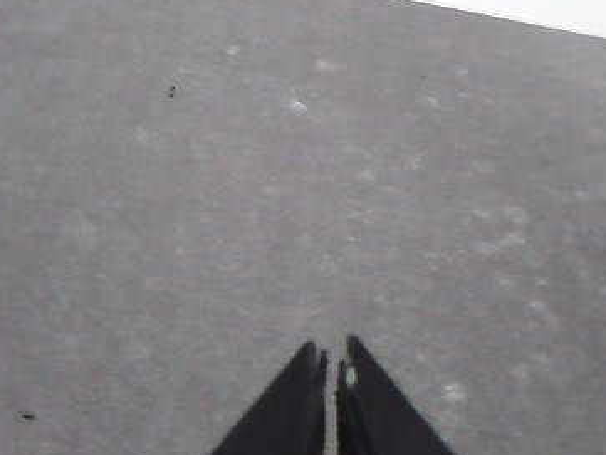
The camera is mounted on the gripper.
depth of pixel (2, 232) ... 0.33 metres
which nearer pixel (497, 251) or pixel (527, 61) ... pixel (497, 251)
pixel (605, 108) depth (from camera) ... 0.57 metres
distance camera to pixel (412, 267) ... 0.36 metres
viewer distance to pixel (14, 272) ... 0.31 metres
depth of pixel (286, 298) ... 0.33 metres
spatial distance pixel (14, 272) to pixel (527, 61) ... 0.47 metres
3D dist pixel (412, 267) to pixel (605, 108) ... 0.30 metres
